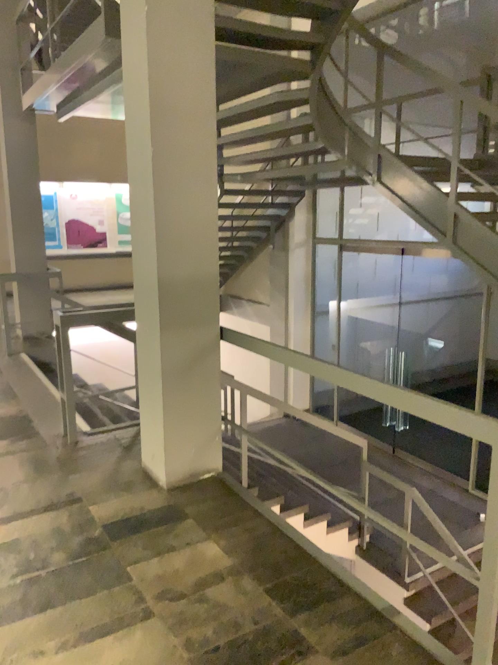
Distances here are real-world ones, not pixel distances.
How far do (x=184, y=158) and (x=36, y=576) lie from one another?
6.86 ft

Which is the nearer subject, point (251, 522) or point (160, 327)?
point (251, 522)

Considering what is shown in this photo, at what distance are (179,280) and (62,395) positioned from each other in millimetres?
1498

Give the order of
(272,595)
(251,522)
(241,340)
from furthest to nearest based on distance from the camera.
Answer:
1. (241,340)
2. (251,522)
3. (272,595)

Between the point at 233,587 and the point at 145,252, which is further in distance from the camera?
the point at 145,252

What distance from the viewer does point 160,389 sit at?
3.08 metres

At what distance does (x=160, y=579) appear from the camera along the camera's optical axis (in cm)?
234

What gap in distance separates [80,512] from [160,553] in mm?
595

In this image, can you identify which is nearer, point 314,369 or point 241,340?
point 314,369

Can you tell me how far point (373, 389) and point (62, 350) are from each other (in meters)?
2.42

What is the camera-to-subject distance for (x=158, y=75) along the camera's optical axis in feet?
9.10

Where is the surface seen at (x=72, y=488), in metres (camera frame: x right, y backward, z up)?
(-0.99, -3.12, -0.92)

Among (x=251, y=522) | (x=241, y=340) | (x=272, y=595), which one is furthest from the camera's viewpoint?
(x=241, y=340)

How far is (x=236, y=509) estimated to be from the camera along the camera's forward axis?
2.89 m

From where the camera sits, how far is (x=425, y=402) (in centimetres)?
193

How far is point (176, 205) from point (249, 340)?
2.67ft

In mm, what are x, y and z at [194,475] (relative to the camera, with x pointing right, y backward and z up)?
(-312, -3219, -875)

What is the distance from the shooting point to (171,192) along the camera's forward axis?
2.91 metres

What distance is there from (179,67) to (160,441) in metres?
1.98

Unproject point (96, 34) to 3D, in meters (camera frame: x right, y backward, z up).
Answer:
(-1.04, -3.76, 1.99)

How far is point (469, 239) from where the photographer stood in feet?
14.0

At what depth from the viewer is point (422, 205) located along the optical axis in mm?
4547

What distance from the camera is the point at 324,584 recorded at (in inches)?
90.3
